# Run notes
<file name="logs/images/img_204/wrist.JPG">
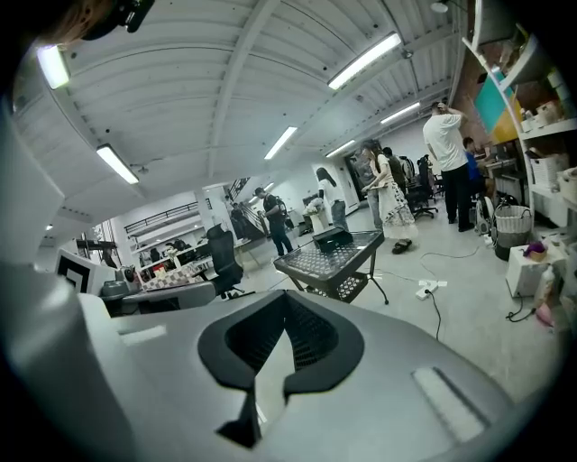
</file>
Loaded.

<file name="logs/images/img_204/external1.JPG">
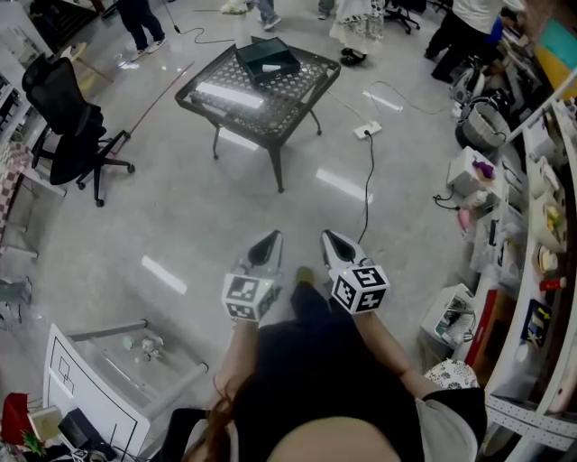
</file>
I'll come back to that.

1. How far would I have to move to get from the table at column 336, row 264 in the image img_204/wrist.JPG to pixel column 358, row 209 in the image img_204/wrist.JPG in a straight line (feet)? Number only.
19.3
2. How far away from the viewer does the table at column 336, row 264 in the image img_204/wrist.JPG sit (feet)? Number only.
2.3
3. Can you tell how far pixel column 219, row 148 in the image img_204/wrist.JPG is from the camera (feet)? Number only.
8.8
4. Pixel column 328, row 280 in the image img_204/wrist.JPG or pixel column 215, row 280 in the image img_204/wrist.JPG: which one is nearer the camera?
pixel column 328, row 280 in the image img_204/wrist.JPG
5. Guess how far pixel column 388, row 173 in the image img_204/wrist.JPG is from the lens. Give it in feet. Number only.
4.7
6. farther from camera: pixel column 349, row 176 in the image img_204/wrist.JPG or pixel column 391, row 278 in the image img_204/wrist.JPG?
pixel column 349, row 176 in the image img_204/wrist.JPG
